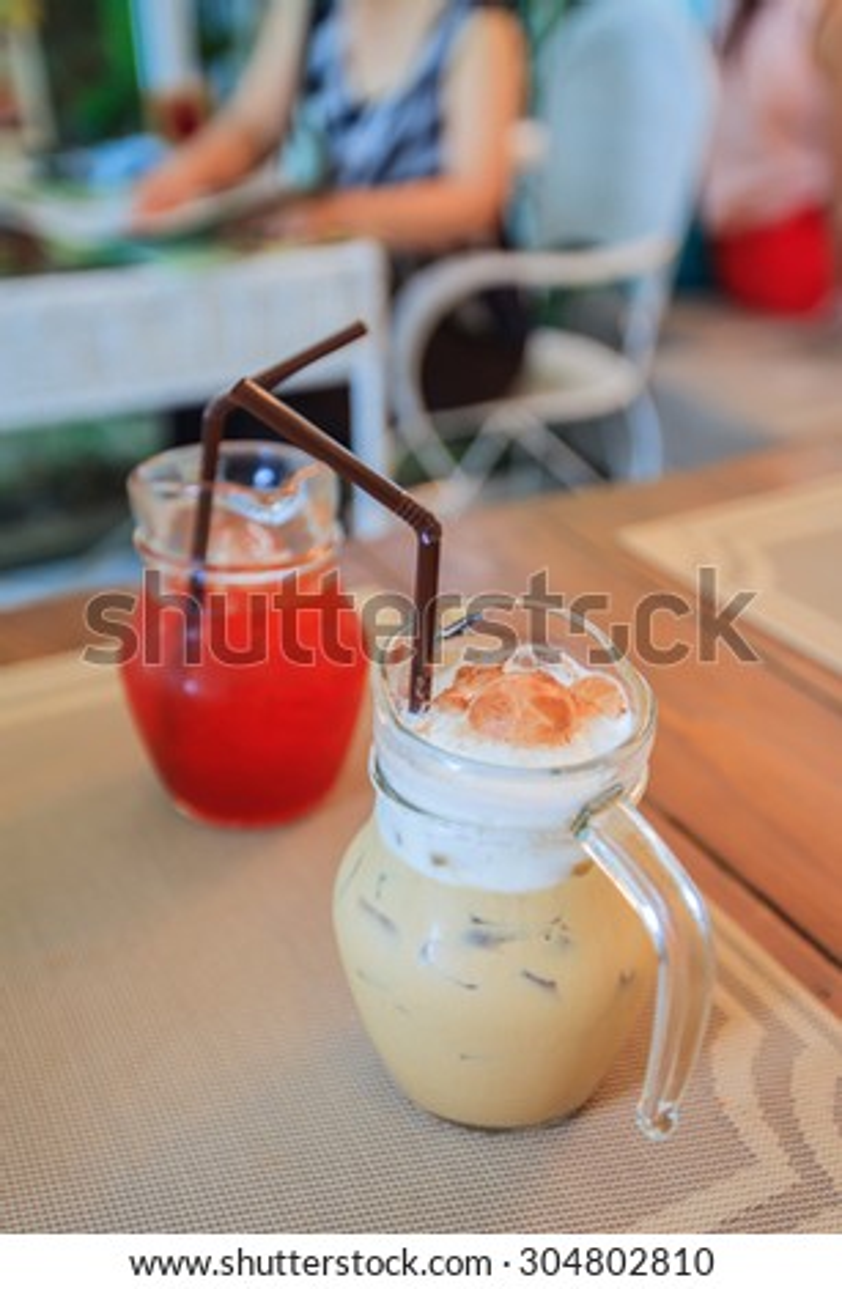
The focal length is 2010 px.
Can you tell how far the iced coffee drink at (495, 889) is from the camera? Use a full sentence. The camera sees the iced coffee drink at (495, 889) at a depth of 49.8 cm.
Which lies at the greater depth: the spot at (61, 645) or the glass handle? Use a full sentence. Between the spot at (61, 645) and the glass handle, the one lying at greater depth is the spot at (61, 645).
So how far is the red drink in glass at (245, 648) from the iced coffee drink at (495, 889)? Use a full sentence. The estimated distance from the iced coffee drink at (495, 889) to the red drink in glass at (245, 648) is 15.7 cm.
